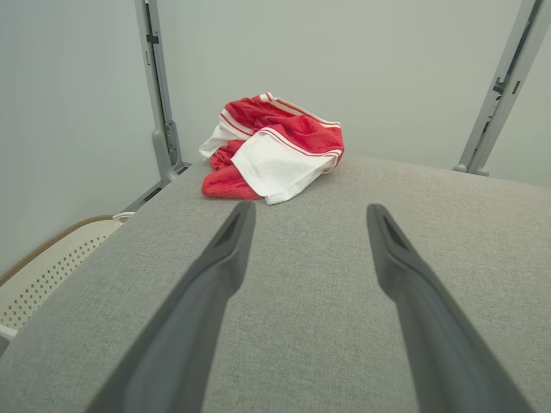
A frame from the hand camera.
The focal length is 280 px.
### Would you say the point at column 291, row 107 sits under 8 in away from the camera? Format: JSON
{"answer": false}

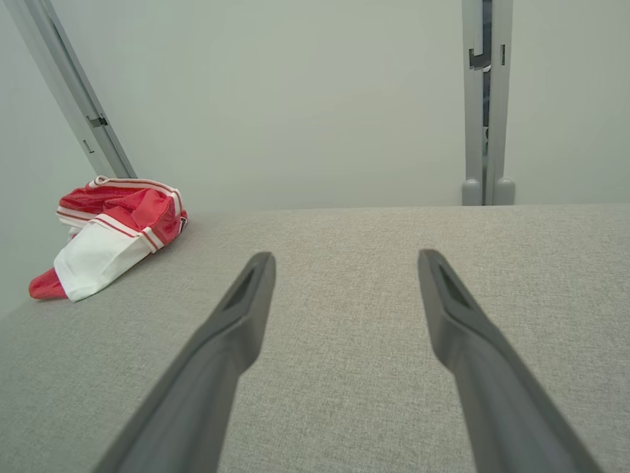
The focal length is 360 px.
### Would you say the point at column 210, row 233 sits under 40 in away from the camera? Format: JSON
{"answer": true}

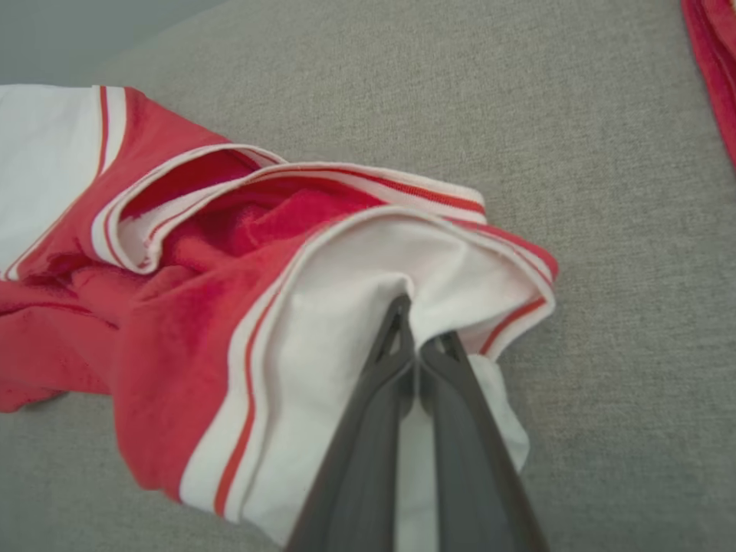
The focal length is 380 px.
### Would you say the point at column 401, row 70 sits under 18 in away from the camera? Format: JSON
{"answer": true}

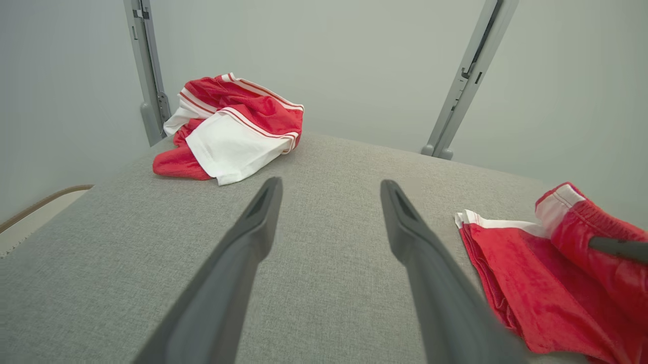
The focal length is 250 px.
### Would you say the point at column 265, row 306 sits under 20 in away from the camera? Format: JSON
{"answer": true}

